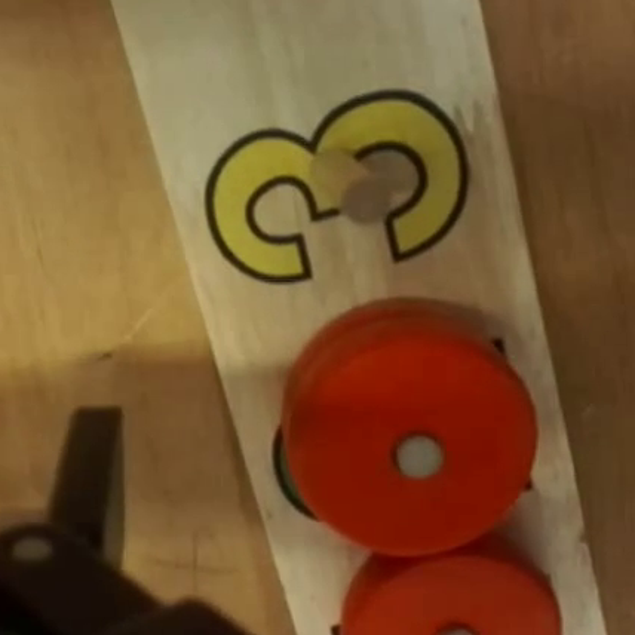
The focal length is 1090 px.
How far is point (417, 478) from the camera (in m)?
0.164
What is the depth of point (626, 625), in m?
0.207
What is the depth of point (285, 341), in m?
0.188
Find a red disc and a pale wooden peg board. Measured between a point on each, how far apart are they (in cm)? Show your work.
Red disc: pixel (453, 617), depth ≈ 18.0 cm
Pale wooden peg board: pixel (254, 46), depth ≈ 17.5 cm
Gap across the image ≈ 9.9 cm
Depth gap = 18.0 − 17.5 = 0.5 cm
Straight-line distance = √(gap across the image² + depth gap²) = √(9.9² + 0.5²) = 9.9 cm
